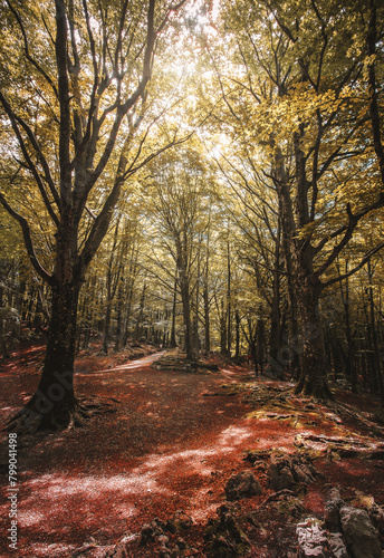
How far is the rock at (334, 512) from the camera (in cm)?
195.7
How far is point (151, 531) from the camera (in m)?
2.051
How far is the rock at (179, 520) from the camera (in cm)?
218.6
